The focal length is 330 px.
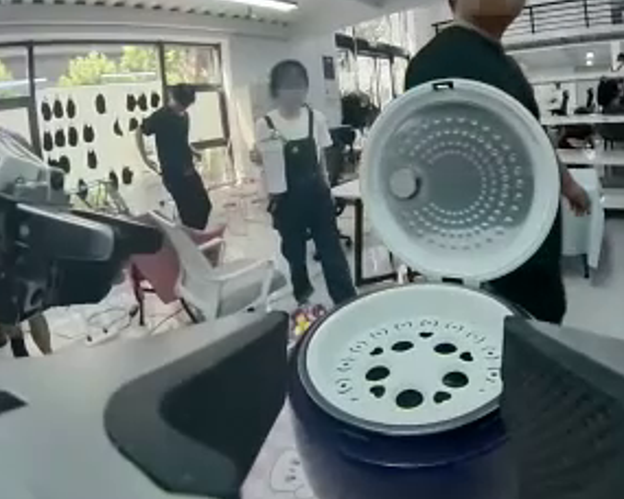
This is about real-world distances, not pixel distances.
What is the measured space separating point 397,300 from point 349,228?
297.2 cm

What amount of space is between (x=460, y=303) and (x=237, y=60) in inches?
187.05

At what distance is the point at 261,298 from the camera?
178.7cm

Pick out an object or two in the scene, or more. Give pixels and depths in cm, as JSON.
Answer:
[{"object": "tray", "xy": [406, 373], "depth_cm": 33.2}]

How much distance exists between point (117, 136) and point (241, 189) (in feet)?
5.75

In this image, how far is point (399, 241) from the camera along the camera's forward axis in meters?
0.46

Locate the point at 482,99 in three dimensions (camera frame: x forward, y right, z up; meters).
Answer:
(0.320, 0.196, 0.172)

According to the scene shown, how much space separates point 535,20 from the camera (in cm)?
397.6

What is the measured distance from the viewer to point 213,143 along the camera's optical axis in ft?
15.04

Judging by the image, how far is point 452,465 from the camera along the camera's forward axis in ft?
0.71

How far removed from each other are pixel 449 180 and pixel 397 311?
0.18 meters

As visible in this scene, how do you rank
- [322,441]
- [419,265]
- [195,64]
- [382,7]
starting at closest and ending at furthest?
[322,441] < [419,265] < [382,7] < [195,64]

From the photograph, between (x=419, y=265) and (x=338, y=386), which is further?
(x=419, y=265)

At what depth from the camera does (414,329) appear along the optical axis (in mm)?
390

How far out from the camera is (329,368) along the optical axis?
342 mm

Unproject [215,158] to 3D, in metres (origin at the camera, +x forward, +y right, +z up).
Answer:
(4.656, -1.405, 1.235)

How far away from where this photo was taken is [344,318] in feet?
1.33

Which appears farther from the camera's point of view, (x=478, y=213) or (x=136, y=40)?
(x=136, y=40)
